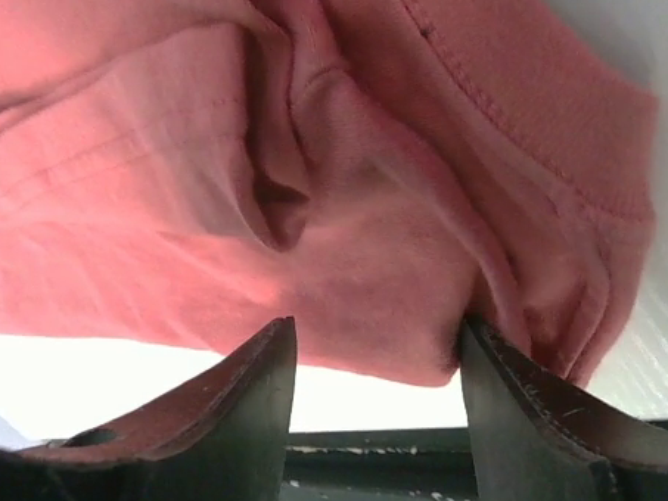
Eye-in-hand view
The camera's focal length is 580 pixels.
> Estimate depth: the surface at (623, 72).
I'd say 9.3cm.
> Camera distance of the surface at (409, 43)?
10.8cm, roughly.
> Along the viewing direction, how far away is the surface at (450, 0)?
Somewhere near 10.1cm.
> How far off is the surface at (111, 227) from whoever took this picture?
Roughly 20.3cm from the viewpoint.
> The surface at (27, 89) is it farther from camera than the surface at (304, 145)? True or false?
true
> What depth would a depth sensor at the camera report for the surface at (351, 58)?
Roughly 11.8cm.
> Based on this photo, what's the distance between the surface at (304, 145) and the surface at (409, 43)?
The distance is about 3.5cm.
